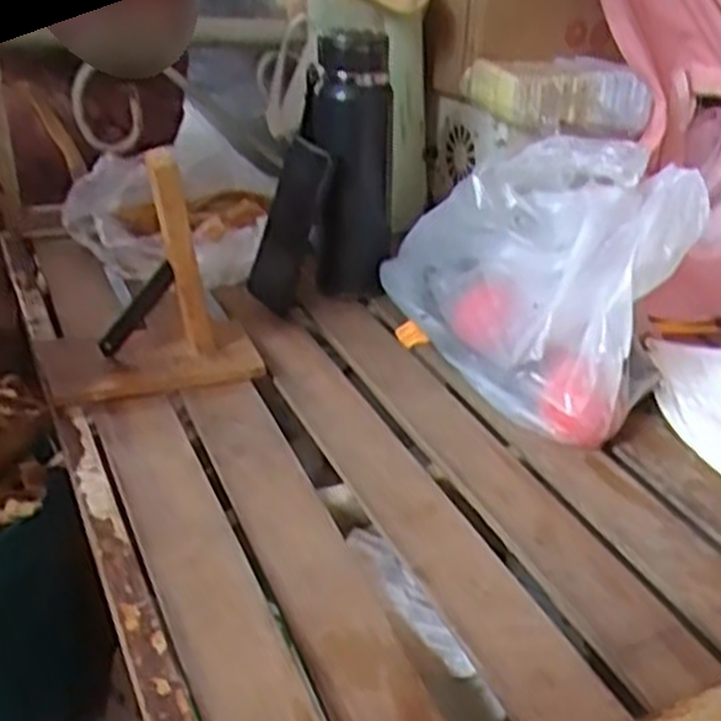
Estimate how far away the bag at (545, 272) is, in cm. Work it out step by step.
Endpoints: (695, 170), (496, 409)
Actual span: about 28.0 cm
Span in the image = sqrt((695 - 496)^2 + (409 - 170)^2) = 311 px
Focal length: about 920 px
Distance = focal length * actual span / span in the image = 920 * 28.0 / 311 = 82.8 cm
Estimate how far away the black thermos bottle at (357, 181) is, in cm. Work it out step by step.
Endpoints: (348, 30), (345, 296)
Actual span: about 27.8 cm
Span in the image = sqrt((348 - 345)^2 + (296 - 30)^2) = 266 px
Distance = focal length * actual span / span in the image = 920 * 27.8 / 266 = 96.2 cm
